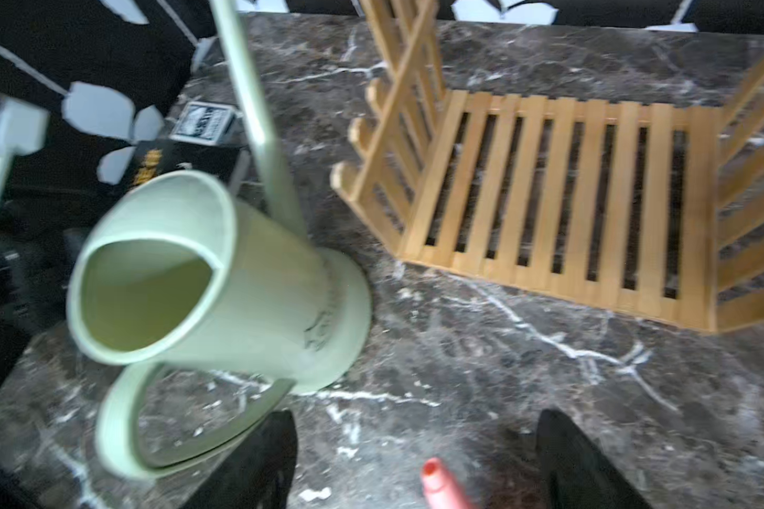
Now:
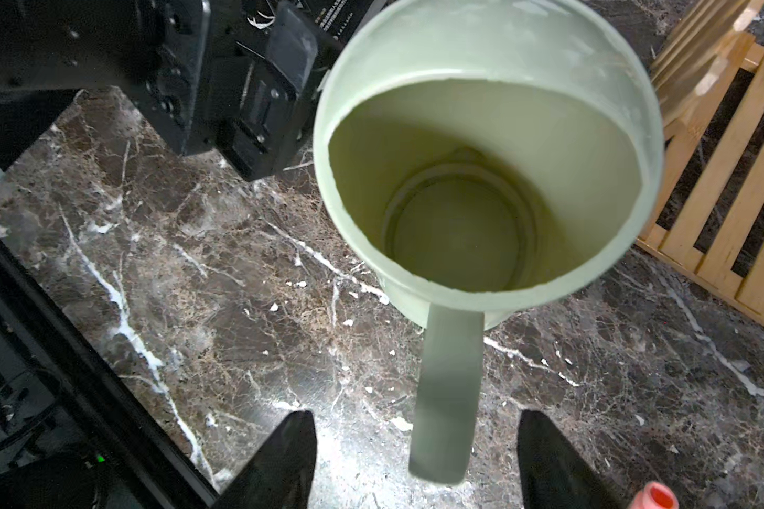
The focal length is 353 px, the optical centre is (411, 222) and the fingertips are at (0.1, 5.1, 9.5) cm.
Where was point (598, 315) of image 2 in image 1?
[440, 339]
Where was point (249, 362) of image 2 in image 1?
[184, 487]
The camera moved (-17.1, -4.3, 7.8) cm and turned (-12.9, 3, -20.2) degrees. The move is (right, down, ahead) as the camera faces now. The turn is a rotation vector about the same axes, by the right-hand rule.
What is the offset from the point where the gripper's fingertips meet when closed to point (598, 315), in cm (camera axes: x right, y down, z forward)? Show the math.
Match in image 1: (440, 339)
Lens distortion: small
With the camera's turn undone = (440, 339) rotated by (12.9, -3, 20.2) degrees = (394, 257)
Shift in x = 394 - 598 = -204 px
Pixels from centre = 394 - 411 = -17 px
Depth = (focal length * move right - pixels from centre * move ahead) / shift = (353 * (-17.1) - (-17) * 7.8) / (-204) = (-6036.3 - (-132.6)) / (-204) = -5903.7 / (-204) = 28.9 cm
Right of the camera ~ 15.3 cm
Down from the camera ~ 7.1 cm
From the fingertips = (right, down, depth) - fingertips = (15.3, 7.1, 28.9) - (0.1, 5.1, 9.5) = (15.2, 2.0, 19.4) cm
Between the fingers? no
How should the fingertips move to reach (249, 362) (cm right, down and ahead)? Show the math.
Match in image 1: (184, 487)
Lens distortion: small
With the camera's turn undone = (184, 487) rotated by (12.9, -3, 20.2) degrees = (123, 302)
Shift in x = 123 - 249 = -126 px
Pixels from centre = 123 - 411 = -288 px
Depth = (focal length * move right - pixels from centre * move ahead) / shift = (353 * (-17.1) - (-288) * 7.8) / (-126) = (-6036.3 - (-2246.4)) / (-126) = -3789.9 / (-126) = 30.1 cm
Right of the camera ~ -13.8 cm
Down from the camera ~ 11.1 cm
From the fingertips = (right, down, depth) - fingertips = (-13.8, 11.1, 30.1) - (0.1, 5.1, 9.5) = (-13.9, 6.0, 20.6) cm
Between the fingers? no
